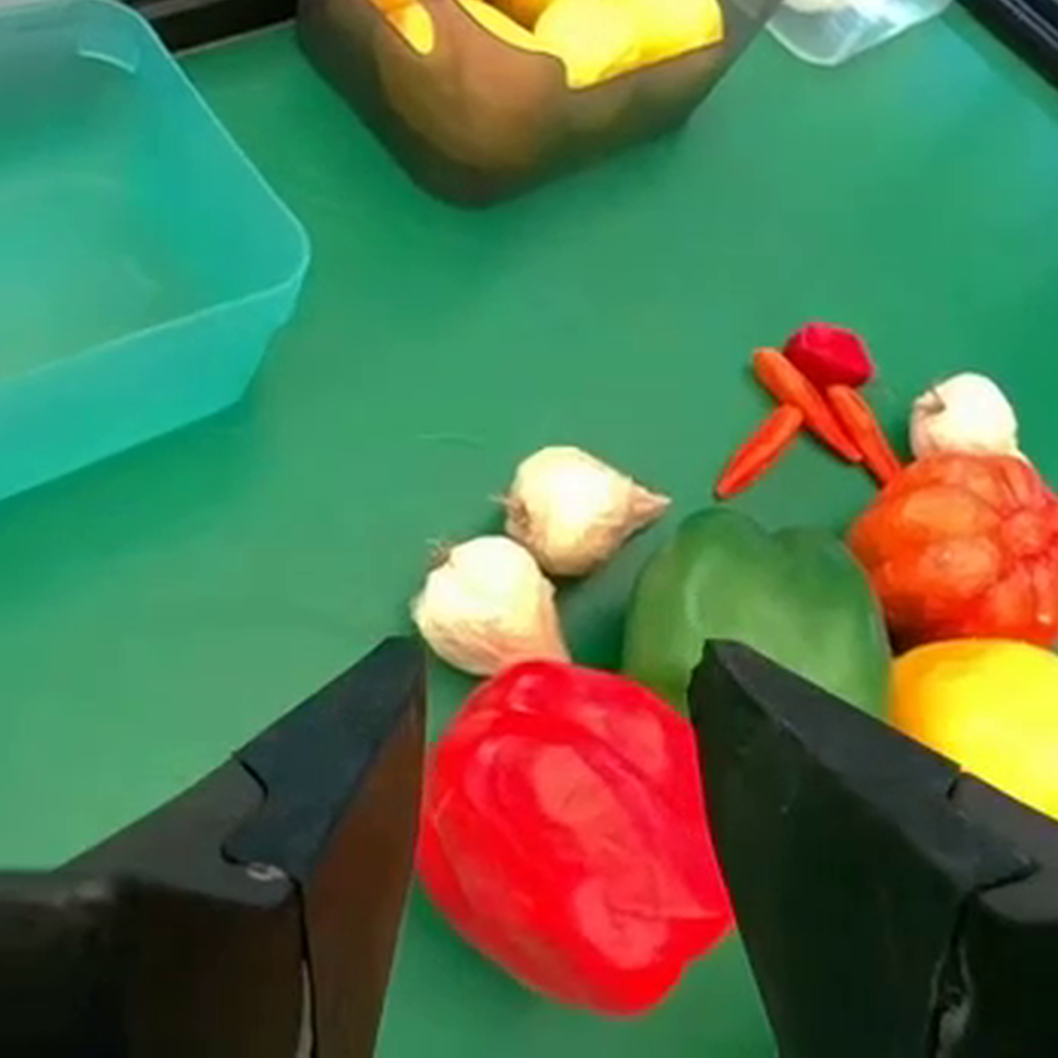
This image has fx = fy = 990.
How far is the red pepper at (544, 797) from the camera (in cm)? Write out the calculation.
Actual size ≈ 7.6 cm
Endpoints: (461, 714), (699, 953)
Size in pixels = √((699 − 461)² + (953 − 714)²) = 337 px
Depth = focal length × actual size / size in pixels = 990 × 7.6 / 337 = 22.3 cm
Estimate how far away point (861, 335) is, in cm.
44.6
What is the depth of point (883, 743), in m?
0.081
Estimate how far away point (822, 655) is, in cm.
26.7
